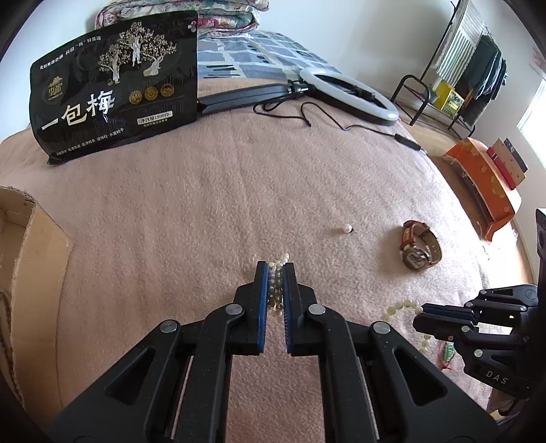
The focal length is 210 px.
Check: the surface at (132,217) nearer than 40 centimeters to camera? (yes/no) yes
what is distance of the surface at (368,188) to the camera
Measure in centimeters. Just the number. 24.2
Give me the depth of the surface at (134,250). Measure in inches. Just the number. 5.6
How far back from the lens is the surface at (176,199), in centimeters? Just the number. 17.7
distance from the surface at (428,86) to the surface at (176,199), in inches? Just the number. 85.8
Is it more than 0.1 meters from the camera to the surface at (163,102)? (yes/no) yes
